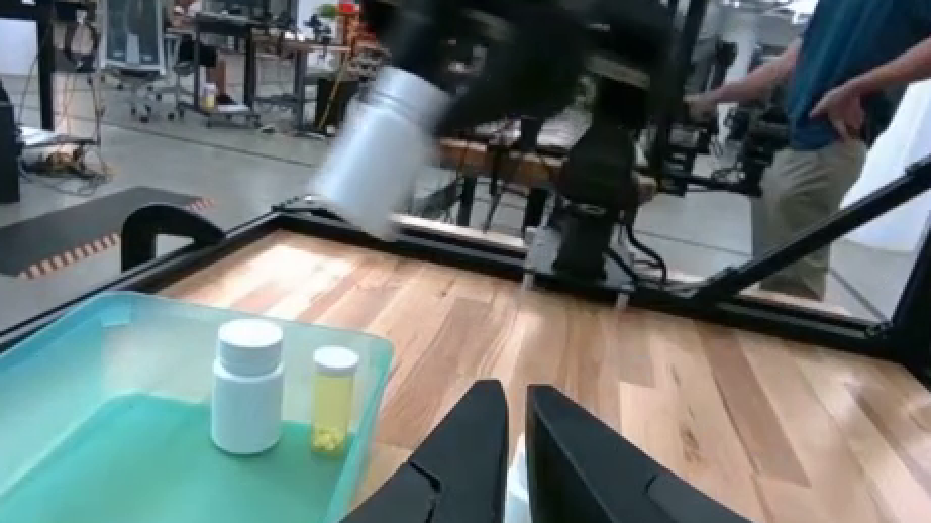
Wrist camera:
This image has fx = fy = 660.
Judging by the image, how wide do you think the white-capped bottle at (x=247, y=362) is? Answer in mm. 37 millimetres
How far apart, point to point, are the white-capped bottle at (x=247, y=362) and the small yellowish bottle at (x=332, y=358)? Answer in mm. 47 millimetres
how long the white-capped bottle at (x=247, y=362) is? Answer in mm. 79 millimetres
